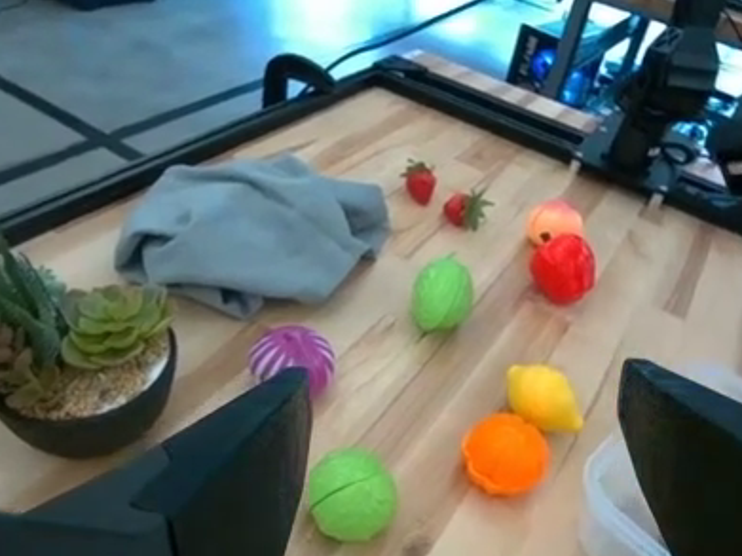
If things can only be pushed rightward in the camera's view, which of the orange toy @ (x=503, y=446) or the purple striped toy @ (x=293, y=346) should be pushed to widen the gap between them?
the orange toy
Where should a robot be, left or right of the orange toy @ (x=503, y=446), to push it away from the side edge of the picture it's nearest?
right
